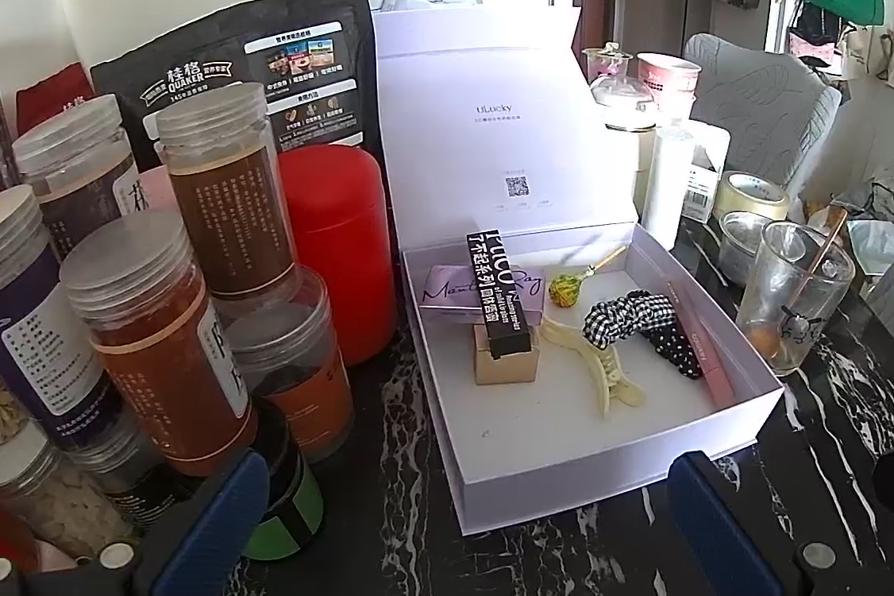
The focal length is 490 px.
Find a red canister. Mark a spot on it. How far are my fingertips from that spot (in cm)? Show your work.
Where the fingertips would meet: pixel (462, 437), depth ≈ 13.1 cm
Red canister: pixel (335, 193), depth ≈ 29.7 cm
Ahead = object depth - fingertip depth = 29.7 - 13.1 = 16.6 cm
Right of the fingertips ≈ -8.1 cm
Down from the fingertips ≈ -10.9 cm
Straight-line distance = √(ahead² + right² + down²) = √(16.6² + (-8.1)² + (-10.9)²) = 21.4 cm
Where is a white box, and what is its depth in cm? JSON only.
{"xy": [485, 100], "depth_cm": 45.0}
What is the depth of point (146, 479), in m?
0.210
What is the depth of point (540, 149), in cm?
44.0
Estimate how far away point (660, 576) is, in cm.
24.0
